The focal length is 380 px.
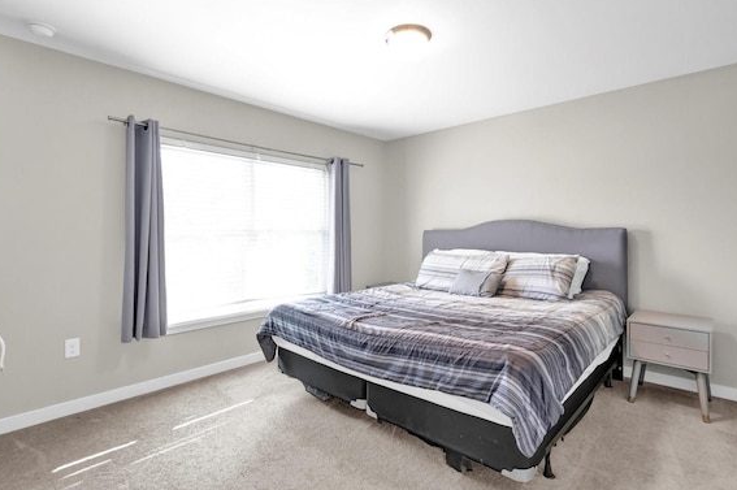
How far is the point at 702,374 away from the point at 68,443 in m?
3.88

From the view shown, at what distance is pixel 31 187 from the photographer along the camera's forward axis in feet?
8.01

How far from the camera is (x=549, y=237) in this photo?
11.4 feet

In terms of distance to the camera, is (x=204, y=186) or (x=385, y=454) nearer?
(x=385, y=454)

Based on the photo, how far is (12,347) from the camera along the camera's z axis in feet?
7.82

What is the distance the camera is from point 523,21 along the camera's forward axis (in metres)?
2.16

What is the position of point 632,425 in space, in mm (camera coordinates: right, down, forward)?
(1644, 1122, 2347)

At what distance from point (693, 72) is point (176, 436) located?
4.36 meters

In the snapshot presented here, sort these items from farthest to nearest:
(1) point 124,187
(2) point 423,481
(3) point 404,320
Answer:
1. (1) point 124,187
2. (3) point 404,320
3. (2) point 423,481

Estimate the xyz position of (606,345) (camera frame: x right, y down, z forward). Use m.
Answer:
(1.56, 0.65, 2.47)

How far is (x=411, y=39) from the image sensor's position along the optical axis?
7.50ft

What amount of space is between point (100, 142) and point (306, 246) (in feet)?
6.53

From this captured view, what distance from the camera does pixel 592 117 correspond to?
3.28m

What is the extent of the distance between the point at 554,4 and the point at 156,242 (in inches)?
118

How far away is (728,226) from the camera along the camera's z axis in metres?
2.68

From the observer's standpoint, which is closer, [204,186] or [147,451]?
[147,451]

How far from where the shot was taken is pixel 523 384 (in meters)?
1.59

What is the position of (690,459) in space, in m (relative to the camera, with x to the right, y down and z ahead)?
(1.70, 1.13, 1.98)

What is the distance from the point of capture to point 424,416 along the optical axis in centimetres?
196

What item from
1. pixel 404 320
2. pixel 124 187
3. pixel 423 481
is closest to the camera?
pixel 423 481

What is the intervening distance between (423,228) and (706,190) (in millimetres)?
2610

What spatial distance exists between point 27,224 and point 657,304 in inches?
178

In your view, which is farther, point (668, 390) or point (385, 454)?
point (668, 390)
